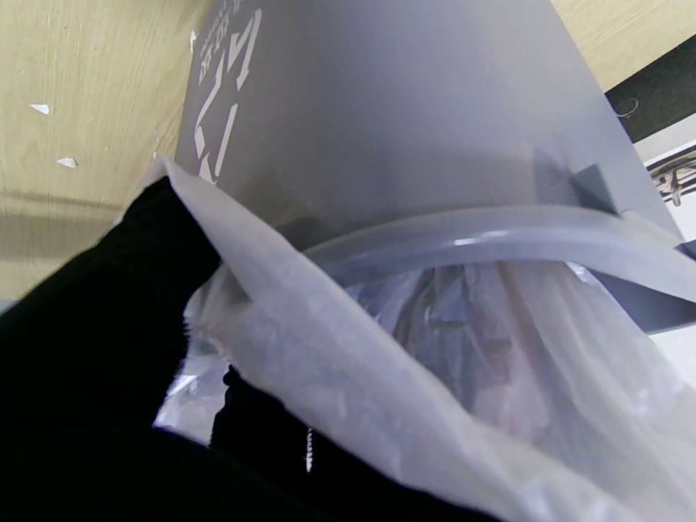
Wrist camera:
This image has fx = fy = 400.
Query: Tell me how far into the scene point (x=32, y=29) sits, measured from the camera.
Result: From where the picture was taken, point (x=32, y=29) is about 10.0 inches away.
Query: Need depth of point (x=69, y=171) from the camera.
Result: Measured from the camera, point (x=69, y=171) is 15.7 inches away.
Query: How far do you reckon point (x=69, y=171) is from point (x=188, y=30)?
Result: The distance from point (x=69, y=171) to point (x=188, y=30) is 9.0 inches.
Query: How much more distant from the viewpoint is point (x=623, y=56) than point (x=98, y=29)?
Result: Behind point (x=98, y=29), at a greater camera distance, sits point (x=623, y=56), by 4.3 inches.
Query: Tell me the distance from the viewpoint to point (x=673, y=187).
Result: Looking through the camera, point (x=673, y=187) is about 14.8 inches away.
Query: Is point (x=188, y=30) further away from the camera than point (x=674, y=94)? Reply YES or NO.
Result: NO
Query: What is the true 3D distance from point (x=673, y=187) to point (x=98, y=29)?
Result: The real-world distance between point (x=673, y=187) and point (x=98, y=29) is approximately 19.3 inches.
